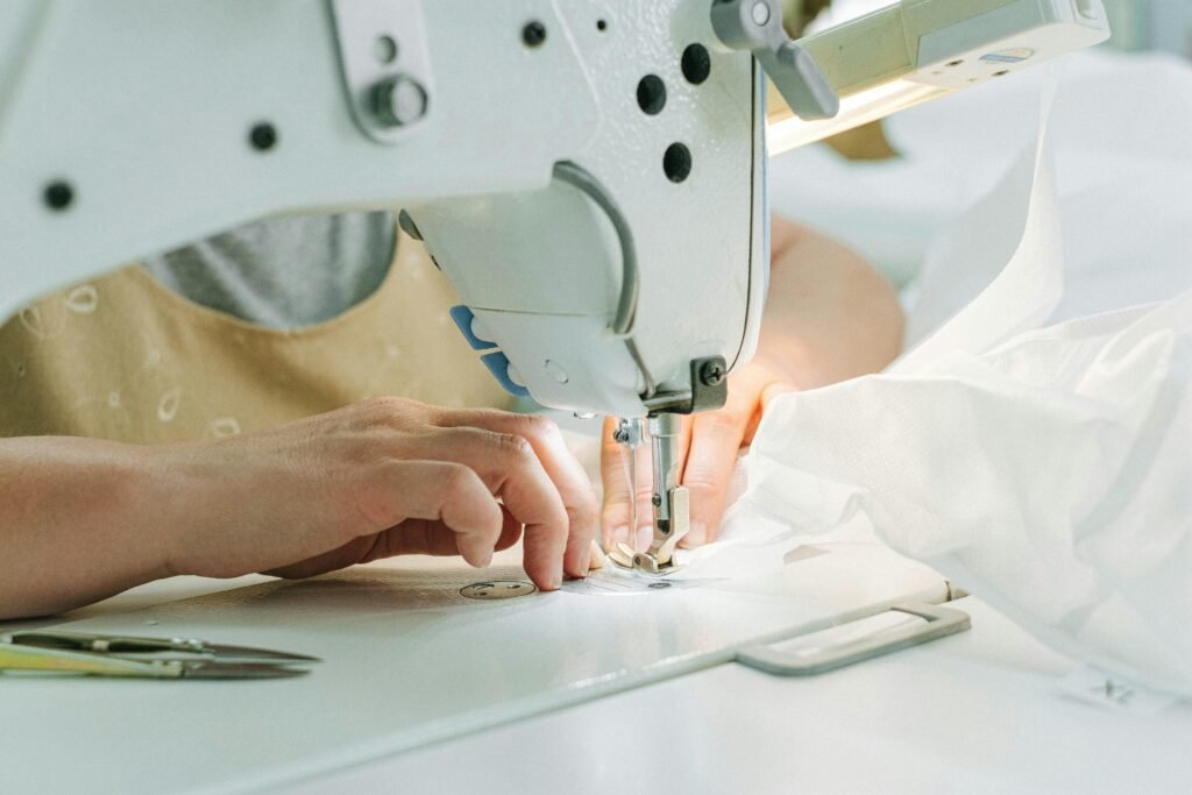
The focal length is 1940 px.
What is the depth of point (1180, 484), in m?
0.535
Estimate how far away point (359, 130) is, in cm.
49.6
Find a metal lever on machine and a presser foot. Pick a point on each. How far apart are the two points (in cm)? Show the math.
Metal lever on machine: at (857, 645), depth ≈ 55.3 cm
Presser foot: at (660, 541), depth ≈ 62.9 cm
Difference across the image ≈ 5.9 cm
Depth difference = 62.9 - 55.3 = 7.6 cm
Distance = √(difference across the image² + depth difference²) = √(5.9² + 7.6²) = 9.6 cm
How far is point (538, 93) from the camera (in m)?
0.527
